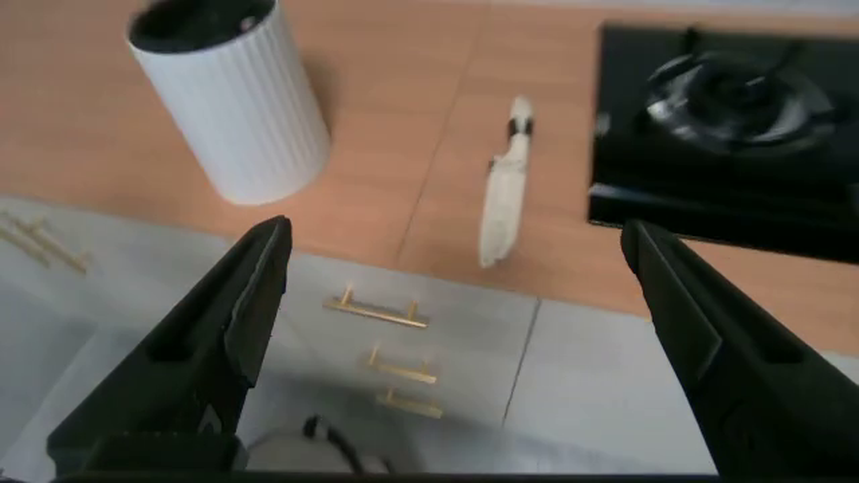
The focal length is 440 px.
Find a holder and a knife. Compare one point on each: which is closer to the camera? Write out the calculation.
Holder: pixel (235, 114), depth ≈ 41.7 cm
Knife: pixel (506, 201), depth ≈ 48.5 cm
Depths: 41.7 < 48.5
Answer: holder
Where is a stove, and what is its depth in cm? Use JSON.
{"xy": [725, 134], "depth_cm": 52.5}
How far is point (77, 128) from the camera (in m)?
0.652
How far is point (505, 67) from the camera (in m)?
0.648
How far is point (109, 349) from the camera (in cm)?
134.9
